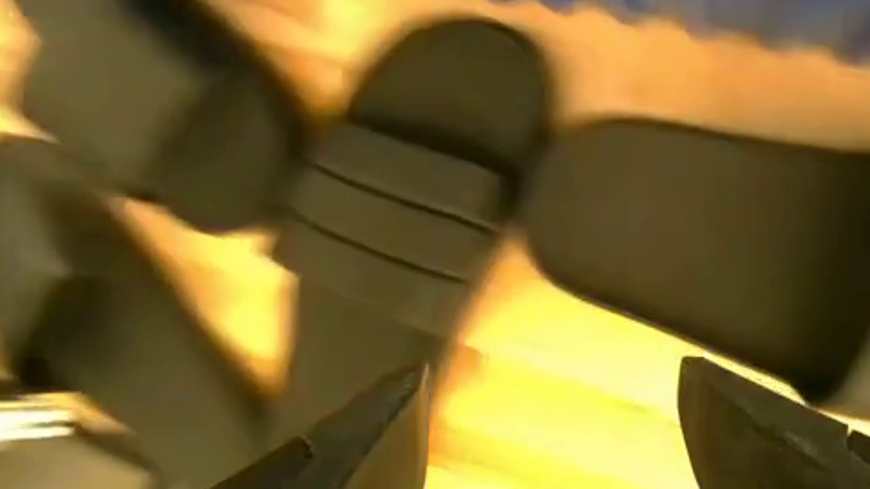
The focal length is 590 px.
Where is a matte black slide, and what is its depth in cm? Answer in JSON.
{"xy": [156, 93], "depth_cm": 29.0}
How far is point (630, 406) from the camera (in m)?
0.291
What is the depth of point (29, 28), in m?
0.304
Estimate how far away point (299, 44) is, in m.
0.315
